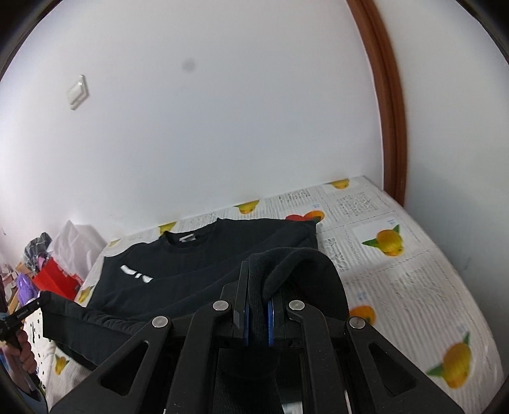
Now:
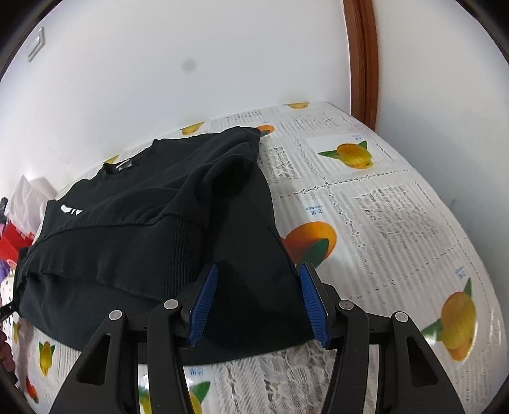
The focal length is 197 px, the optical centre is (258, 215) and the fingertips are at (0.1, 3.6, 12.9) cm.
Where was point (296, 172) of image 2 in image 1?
[347, 262]
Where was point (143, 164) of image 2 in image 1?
[210, 244]
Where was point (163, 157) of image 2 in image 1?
[230, 239]
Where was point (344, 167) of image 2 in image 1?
[381, 255]
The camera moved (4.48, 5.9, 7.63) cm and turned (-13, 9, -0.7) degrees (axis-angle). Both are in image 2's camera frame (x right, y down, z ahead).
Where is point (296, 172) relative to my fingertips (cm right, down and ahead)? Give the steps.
Same point in image 1: (347, 262)
Lens distortion: too large to triangulate
Depth by eye ≈ 22.2 cm
Right of the camera ≈ 4.5 cm
Down from the camera ≈ -5.1 cm
From the fingertips = (right, down, depth) - fingertips = (4.5, -5.1, 22.2) - (0.1, 3.6, 12.9) = (4.4, -8.7, 9.3) cm
Between the fingers? no
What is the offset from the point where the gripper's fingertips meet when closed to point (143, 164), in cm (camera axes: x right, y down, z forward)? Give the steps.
Same point in image 1: (210, 244)
Lens distortion: too large to triangulate
Depth by eye ≈ 26.2 cm
Right of the camera ≈ -17.9 cm
Down from the camera ≈ -7.9 cm
From the fingertips = (right, down, depth) - fingertips = (-17.9, -7.9, 26.2) - (0.1, 3.6, 12.9) = (-18.0, -11.5, 13.3) cm
Between the fingers? no
